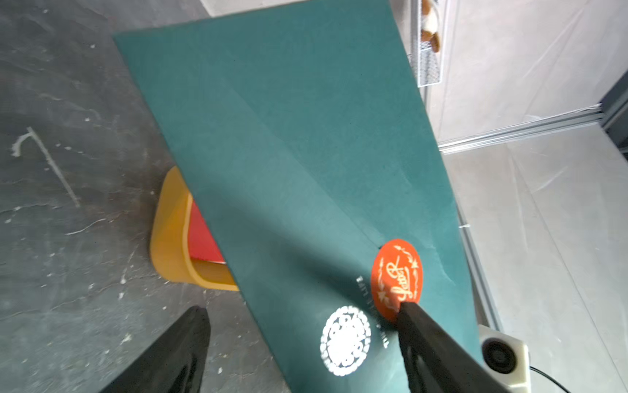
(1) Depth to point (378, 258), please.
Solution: Approximately 10.4 cm.
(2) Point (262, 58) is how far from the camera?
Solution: About 8.4 cm.
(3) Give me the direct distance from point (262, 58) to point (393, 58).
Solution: ~6.6 cm
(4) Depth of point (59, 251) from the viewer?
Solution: Roughly 19.6 cm.
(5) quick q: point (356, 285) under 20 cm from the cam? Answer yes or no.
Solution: yes
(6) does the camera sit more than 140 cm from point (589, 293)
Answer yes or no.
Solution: no
